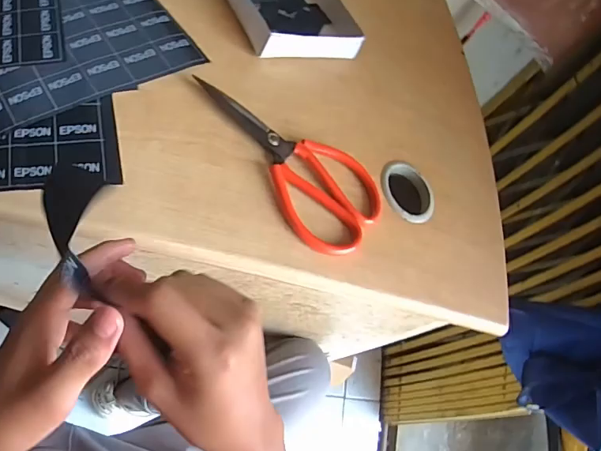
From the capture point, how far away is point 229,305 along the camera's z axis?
251 mm

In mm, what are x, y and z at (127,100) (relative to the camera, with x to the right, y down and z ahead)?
(-150, -116, 413)

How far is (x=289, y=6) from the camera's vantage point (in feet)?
1.816

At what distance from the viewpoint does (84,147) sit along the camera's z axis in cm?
38.1

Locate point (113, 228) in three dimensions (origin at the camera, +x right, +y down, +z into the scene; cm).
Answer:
(-14.5, 0.1, 35.9)

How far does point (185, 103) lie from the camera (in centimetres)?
43.7

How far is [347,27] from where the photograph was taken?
0.582 meters

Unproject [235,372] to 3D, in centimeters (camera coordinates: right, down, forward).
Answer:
(-3.0, 7.2, 23.1)

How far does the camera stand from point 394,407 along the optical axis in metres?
1.193

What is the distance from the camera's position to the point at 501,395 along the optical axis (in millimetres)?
873

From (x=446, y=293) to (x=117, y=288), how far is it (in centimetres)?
35.3

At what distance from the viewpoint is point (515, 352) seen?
29.54 inches

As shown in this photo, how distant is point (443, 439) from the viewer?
4.293ft
